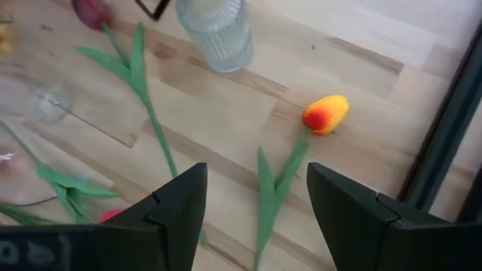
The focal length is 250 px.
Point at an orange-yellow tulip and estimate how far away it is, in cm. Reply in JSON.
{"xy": [326, 113], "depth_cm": 24.1}
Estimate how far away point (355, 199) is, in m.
0.069
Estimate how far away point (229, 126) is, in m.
0.272
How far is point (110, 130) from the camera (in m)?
0.297
